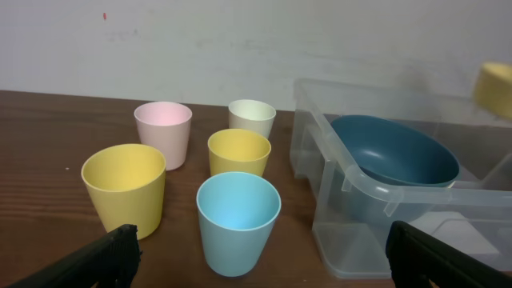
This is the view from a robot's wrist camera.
Q1. Which way along the left-right axis of the frame is the ribbed yellow cup @ 123,171 from the hand?
A1. left

Q2. If the blue cup @ 238,199 stays put, must the gripper move to the right to align with it?
A2. nope

